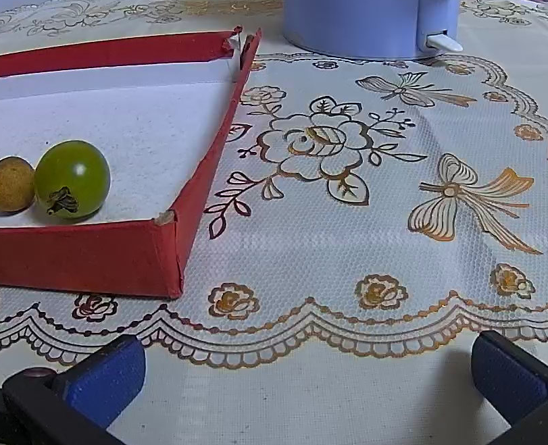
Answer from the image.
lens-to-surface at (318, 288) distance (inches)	7.0
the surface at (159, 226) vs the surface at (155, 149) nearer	surface at (159, 226)
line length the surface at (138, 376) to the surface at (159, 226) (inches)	1.9
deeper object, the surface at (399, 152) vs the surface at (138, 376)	surface at (399, 152)
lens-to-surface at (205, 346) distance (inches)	6.4
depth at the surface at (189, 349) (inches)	6.3
